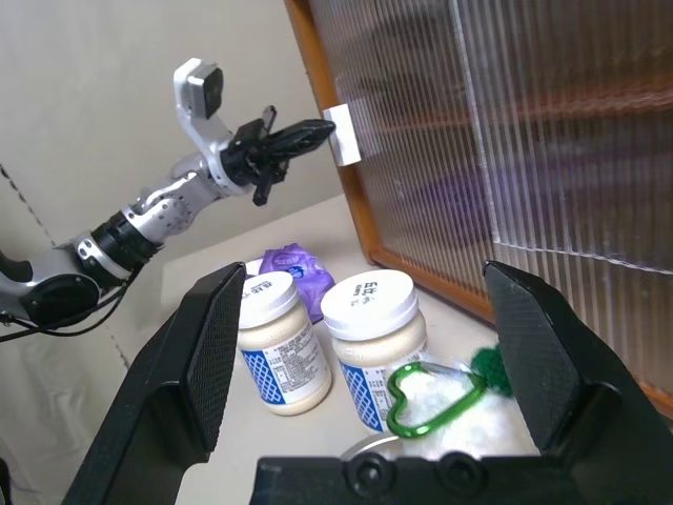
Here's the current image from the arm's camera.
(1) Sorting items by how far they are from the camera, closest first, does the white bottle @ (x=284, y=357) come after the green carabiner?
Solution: yes
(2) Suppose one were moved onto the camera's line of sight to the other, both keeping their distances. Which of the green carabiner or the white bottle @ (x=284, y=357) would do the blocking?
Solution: the green carabiner
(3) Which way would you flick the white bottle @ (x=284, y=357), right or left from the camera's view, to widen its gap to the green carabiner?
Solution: left
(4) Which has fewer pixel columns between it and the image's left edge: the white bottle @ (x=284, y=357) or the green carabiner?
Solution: the white bottle
